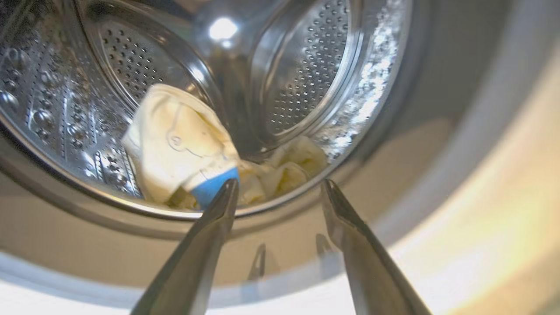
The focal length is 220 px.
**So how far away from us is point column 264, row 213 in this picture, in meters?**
0.189 m

